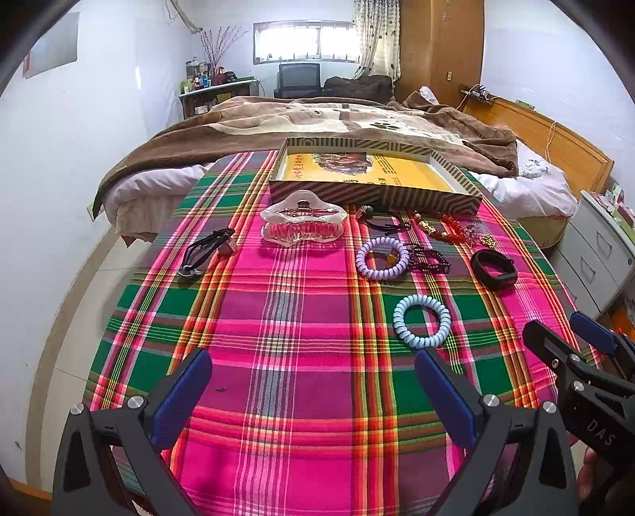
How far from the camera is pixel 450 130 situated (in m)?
1.144

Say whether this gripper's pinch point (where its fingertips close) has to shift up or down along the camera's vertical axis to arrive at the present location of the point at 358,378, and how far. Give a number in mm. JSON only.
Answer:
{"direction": "down", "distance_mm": 37}

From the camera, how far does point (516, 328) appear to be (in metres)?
0.185

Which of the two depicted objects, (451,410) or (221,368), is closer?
(451,410)

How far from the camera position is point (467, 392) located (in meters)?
0.068

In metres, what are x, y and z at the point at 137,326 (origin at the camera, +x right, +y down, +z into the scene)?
(-0.170, 0.046, 0.184)

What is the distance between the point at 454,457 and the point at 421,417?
43 millimetres

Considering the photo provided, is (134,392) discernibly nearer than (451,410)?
No

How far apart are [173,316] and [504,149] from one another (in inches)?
55.22

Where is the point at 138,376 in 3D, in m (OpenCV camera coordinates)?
(-0.147, 0.082, 0.151)

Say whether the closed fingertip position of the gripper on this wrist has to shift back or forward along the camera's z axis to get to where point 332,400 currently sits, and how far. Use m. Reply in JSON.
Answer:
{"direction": "forward", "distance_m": 0.021}

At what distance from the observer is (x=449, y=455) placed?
0.381ft

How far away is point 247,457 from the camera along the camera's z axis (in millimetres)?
122

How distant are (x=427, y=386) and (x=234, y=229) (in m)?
0.243

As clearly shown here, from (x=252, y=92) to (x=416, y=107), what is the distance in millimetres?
1518

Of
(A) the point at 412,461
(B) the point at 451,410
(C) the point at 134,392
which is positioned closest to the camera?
(B) the point at 451,410

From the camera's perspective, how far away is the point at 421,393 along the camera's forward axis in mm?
152

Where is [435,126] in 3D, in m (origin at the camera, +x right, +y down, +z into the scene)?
(0.767, -0.969, 1.193)

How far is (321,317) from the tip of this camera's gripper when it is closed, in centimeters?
7.0

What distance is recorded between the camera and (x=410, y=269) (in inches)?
9.47

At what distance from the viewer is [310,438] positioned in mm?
133

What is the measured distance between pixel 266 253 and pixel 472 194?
13.48 inches

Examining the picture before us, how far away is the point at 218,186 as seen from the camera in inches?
14.62

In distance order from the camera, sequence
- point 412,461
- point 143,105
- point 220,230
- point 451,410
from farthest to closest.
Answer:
1. point 143,105
2. point 220,230
3. point 412,461
4. point 451,410

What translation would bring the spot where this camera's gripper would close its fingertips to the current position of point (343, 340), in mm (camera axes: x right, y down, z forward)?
(22, 14, 54)

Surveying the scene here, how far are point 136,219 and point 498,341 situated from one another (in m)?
0.789
